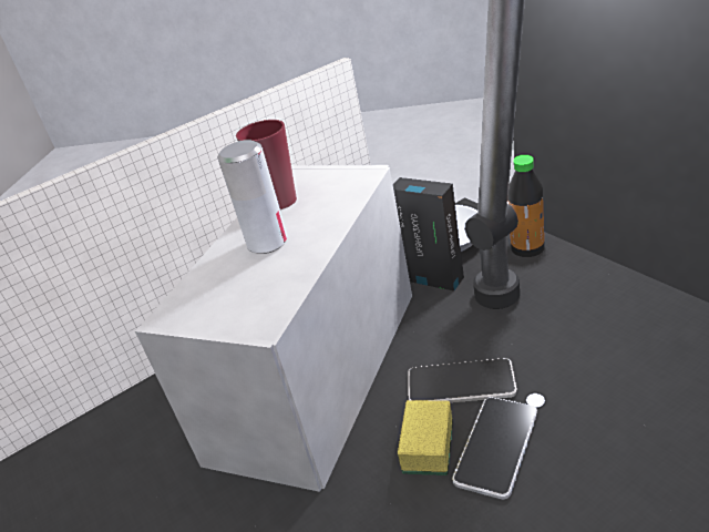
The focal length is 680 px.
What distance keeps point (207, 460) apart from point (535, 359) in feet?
1.516

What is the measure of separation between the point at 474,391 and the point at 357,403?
0.518ft

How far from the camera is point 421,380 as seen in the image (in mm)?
935

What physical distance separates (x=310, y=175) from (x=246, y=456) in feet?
1.343

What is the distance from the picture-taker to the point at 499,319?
3.346ft

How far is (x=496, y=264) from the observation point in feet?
3.299

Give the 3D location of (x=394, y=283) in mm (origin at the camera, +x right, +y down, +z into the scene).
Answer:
(61, 26, 1025)

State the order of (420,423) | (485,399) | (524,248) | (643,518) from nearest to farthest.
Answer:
(643,518), (420,423), (485,399), (524,248)

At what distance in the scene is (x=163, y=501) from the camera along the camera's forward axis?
0.858 meters

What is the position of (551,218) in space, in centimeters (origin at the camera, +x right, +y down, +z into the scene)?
(40.3, -9.7, 138.7)

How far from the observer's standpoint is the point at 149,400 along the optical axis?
1.019m

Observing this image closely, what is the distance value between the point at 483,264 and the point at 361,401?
279 millimetres

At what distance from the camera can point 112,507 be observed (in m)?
0.866

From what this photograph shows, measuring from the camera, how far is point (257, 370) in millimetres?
724

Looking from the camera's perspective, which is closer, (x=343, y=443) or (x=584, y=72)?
(x=343, y=443)

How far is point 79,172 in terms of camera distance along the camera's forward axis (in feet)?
4.000

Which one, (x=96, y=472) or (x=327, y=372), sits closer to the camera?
(x=327, y=372)
